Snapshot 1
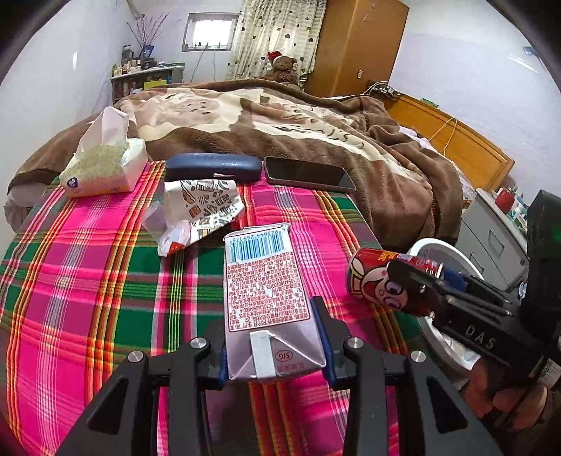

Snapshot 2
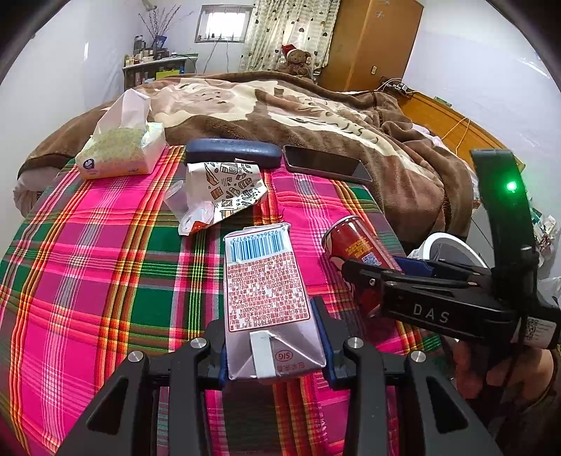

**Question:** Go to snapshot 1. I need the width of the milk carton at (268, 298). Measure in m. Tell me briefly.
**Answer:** Around 0.04 m across.

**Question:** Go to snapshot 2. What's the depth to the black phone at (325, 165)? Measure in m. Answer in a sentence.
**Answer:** That's 0.33 m.

